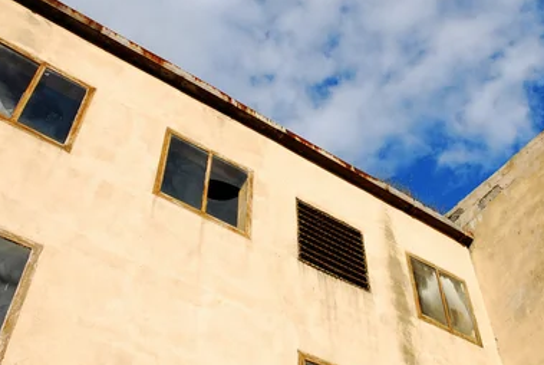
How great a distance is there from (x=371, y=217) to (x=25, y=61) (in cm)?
542

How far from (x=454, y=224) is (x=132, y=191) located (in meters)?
6.11

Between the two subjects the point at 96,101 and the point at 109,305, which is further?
the point at 96,101

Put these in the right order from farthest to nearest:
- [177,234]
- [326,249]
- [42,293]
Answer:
[326,249]
[177,234]
[42,293]

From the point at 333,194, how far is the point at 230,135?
1904 millimetres

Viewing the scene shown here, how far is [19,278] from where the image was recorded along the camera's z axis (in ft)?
19.8

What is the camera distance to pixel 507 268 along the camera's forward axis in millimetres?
10208

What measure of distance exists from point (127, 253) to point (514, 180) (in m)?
6.92

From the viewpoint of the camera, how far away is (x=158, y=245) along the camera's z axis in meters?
7.21

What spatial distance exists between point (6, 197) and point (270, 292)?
3.07 meters

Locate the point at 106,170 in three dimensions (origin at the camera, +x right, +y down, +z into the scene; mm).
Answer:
(-1863, -134, 7497)

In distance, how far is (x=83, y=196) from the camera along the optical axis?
23.2ft

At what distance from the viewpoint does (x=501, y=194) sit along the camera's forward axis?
35.9 ft

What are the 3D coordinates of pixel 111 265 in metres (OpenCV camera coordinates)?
(-1.62, 0.84, 6.66)

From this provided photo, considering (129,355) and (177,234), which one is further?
(177,234)

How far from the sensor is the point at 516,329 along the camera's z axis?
9.44 meters

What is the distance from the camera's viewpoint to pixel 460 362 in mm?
8833

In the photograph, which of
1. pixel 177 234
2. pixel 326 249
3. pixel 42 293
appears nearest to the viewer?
pixel 42 293

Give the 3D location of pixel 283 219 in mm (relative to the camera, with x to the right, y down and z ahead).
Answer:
(163, 507, 8883)

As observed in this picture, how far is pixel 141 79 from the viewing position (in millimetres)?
9014

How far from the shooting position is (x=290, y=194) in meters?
9.37

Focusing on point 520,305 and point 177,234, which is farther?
point 520,305

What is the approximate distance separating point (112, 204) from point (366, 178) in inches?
186
